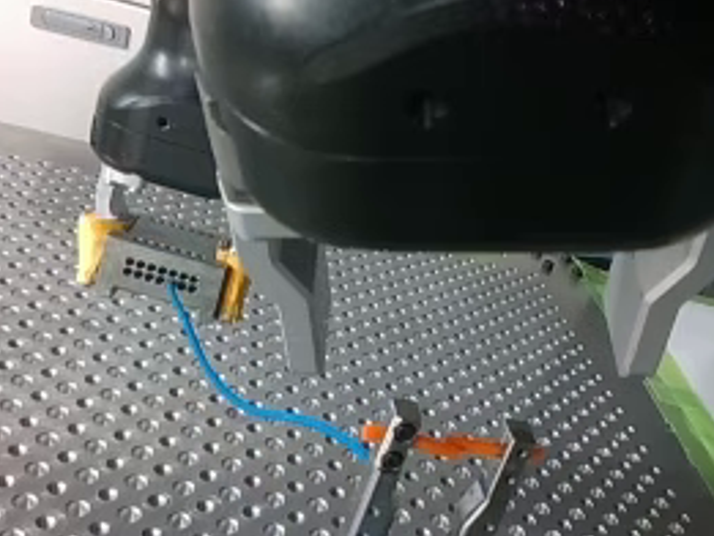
If I'm looking through this camera, how far away is the forked clip seen at 389,493?
Answer:
16.4 cm
Estimate the distance between the camera and the point at 42,406.
Answer:
39.2 cm
Tell me the distance from the camera to the point at 682,493.
Answer:
46.5 cm
Looking at this photo, is the point at 23,86 farther from the camera than the point at 376,283?
Answer:
yep
For the point at 80,354 and the point at 201,288, which is farther from the camera?
Answer:
the point at 80,354
